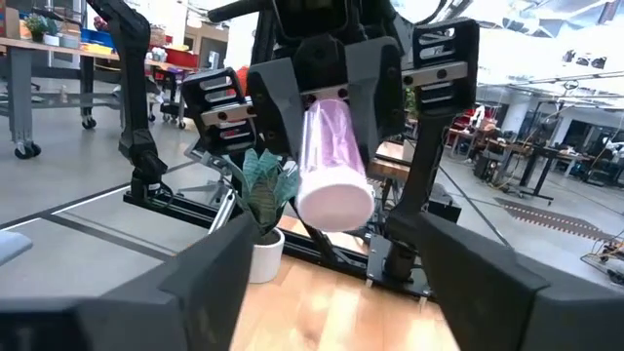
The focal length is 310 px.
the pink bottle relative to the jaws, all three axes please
0.3 cm to the left; 1.8 cm up; 1.3 cm forward

